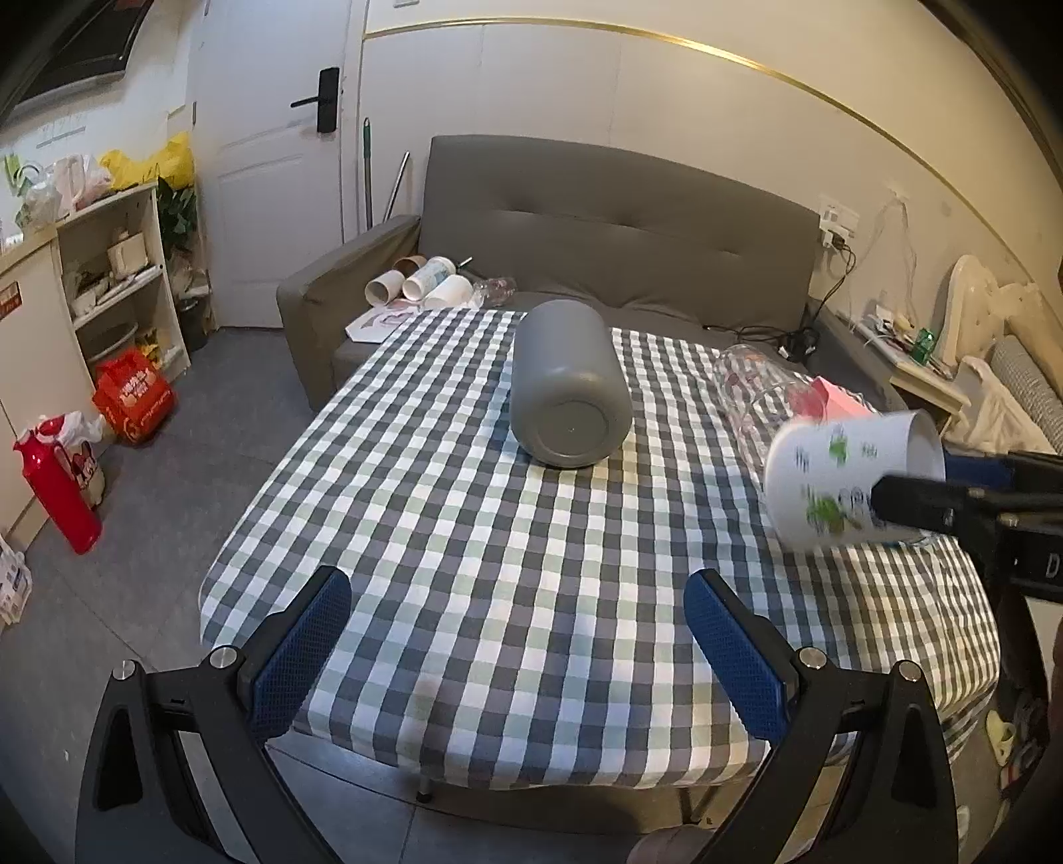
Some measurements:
Ignore everything else; how wide is the grey cylinder at (569, 381) in millimeters? Answer in a sentence.
=> From the image, the width of the grey cylinder at (569, 381) is estimated at 63mm.
Say which is more distant from the camera: the grey sofa at (598, 226) or the grey cylinder at (569, 381). Answer in a sentence.
=> Measured from the camera, the farther of the grey sofa at (598, 226) and the grey cylinder at (569, 381) is the grey sofa.
